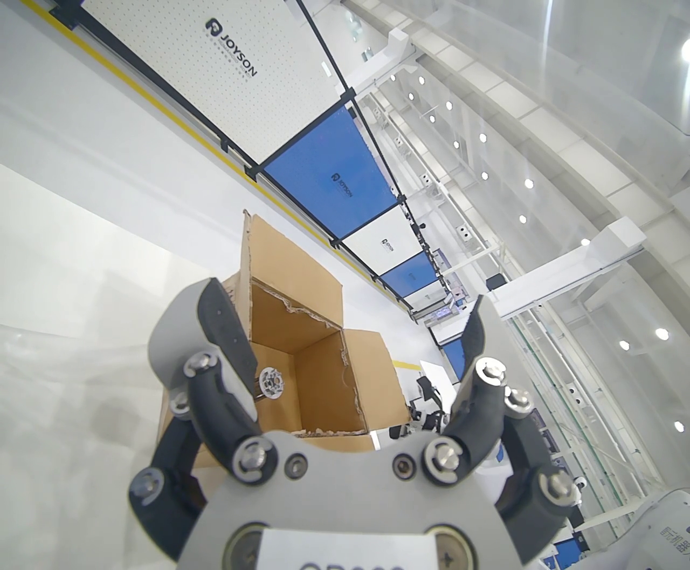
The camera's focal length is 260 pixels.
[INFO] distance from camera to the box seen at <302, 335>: 59.4 centimeters
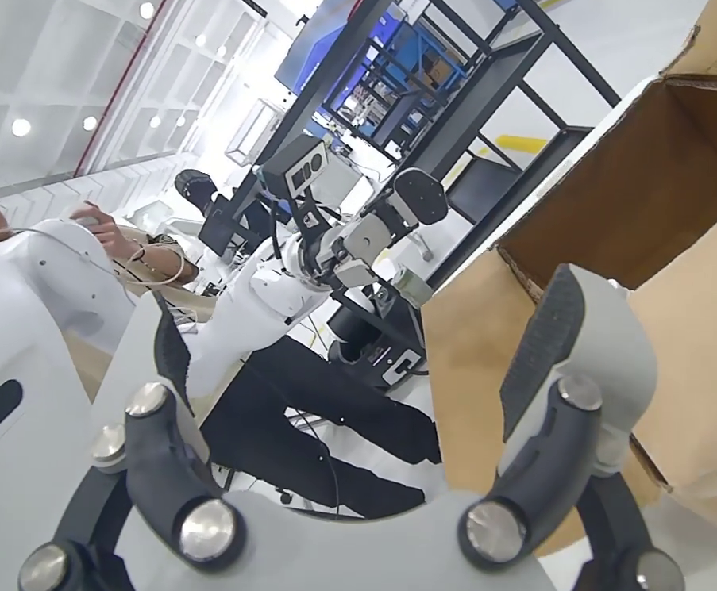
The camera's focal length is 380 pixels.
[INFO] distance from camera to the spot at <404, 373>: 176.1 centimeters
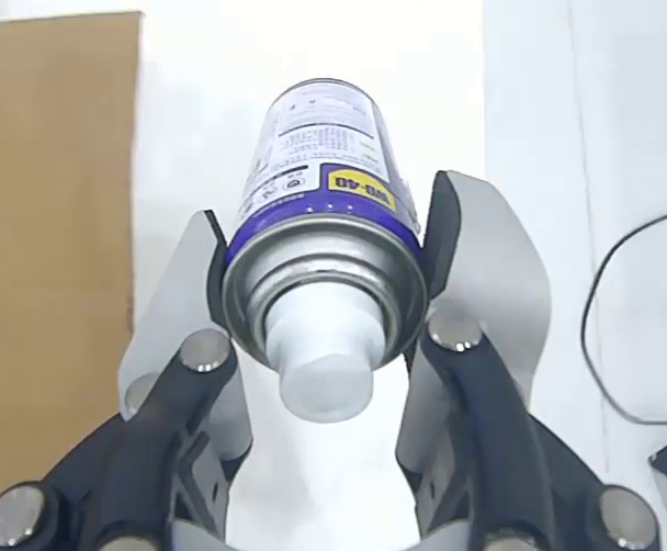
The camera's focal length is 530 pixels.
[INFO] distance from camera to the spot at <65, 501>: 8.0 centimeters
